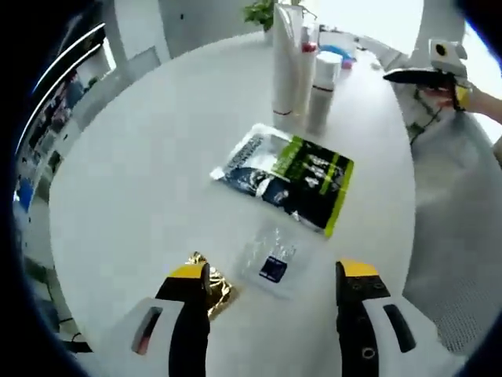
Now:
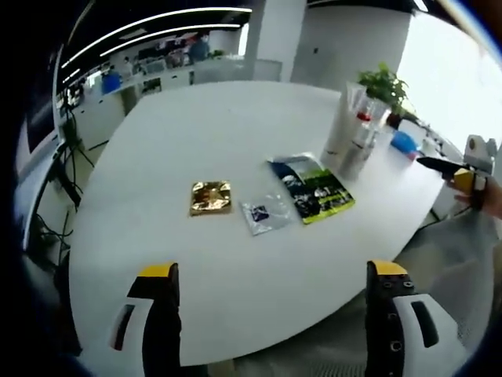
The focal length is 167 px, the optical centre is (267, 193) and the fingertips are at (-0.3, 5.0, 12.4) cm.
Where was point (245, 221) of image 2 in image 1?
[264, 292]
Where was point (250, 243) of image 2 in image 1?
[287, 315]
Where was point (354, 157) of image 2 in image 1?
[326, 104]
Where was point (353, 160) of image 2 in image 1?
[325, 109]
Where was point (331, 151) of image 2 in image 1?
[287, 109]
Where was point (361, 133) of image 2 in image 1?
[320, 71]
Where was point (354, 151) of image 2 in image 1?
[321, 98]
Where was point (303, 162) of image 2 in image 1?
[260, 146]
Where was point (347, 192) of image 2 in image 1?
[335, 153]
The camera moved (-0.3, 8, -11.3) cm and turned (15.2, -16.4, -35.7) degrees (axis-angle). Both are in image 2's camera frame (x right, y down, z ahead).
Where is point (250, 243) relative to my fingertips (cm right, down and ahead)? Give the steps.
Match in image 1: (287, 315)
Lens distortion: too large to triangulate
Depth ≈ 20.7 cm
Right of the camera ≈ -2.1 cm
Down from the camera ≈ 6.4 cm
Offset = (right, down, depth) - fingertips = (-2.1, 6.4, 20.7) - (-0.3, 5.0, 12.4) = (-1.8, 1.4, 8.3) cm
Would the fingertips close on that exact spot? no
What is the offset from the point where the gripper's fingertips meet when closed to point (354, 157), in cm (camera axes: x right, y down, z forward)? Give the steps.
Match in image 1: (326, 104)
Lens distortion: significant, but it mostly cancels in the depth
With the camera's turn undone = (326, 104) rotated by (-15.2, 16.4, 35.7) degrees = (413, 212)
Disparity in x = 413 - 354 = 59 px
Pixels from centre = 413 - 267 = 146 px
Depth = (focal length · move right - pixels from centre · move ahead) / disparity = (167 · (-0.3) - 146 · (-11.3)) / 59 = (-50.1 - (-1649.8)) / 59 = 1599.7 / 59 = 27.1 cm
Right of the camera ≈ 16.1 cm
Down from the camera ≈ -6.6 cm
Offset = (right, down, depth) - fingertips = (16.1, -6.6, 27.1) - (-0.3, 5.0, 12.4) = (16.4, -11.6, 14.7) cm
Would the fingertips close on that exact spot? no
